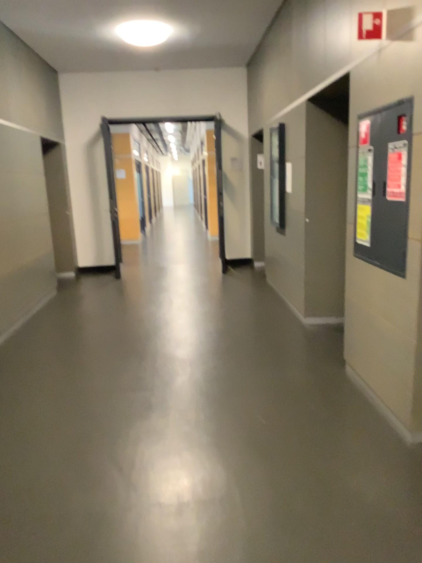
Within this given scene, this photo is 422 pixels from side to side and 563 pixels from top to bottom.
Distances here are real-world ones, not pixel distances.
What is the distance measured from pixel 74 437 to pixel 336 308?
9.01ft

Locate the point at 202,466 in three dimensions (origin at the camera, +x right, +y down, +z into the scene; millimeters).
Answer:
(-50, 956, 2367)

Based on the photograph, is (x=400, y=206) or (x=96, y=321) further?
(x=96, y=321)

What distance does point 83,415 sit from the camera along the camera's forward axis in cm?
293

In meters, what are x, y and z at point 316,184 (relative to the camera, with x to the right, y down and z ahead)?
(0.97, -0.88, 4.26)

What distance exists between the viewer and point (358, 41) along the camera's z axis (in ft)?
9.05

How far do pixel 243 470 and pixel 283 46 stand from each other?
421 centimetres

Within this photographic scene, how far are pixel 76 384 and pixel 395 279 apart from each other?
91.1 inches

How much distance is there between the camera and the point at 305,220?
4.35 meters

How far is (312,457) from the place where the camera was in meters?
2.40

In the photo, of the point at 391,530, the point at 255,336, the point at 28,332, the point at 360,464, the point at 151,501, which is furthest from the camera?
the point at 28,332

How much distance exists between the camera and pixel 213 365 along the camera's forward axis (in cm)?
367

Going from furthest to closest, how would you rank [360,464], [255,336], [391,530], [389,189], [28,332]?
[28,332]
[255,336]
[389,189]
[360,464]
[391,530]

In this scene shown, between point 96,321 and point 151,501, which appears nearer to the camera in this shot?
point 151,501

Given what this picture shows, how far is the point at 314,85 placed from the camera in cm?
363

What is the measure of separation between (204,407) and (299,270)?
2.01m

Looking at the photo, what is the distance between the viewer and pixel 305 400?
3.01 meters

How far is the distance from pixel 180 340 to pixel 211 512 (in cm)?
229

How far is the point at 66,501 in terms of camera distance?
215 cm

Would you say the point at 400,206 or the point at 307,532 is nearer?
the point at 307,532

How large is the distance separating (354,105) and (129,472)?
2.58 meters

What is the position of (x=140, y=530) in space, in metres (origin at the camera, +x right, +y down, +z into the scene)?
(-0.30, 1.06, 1.96)

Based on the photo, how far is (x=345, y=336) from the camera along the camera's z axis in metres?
3.43
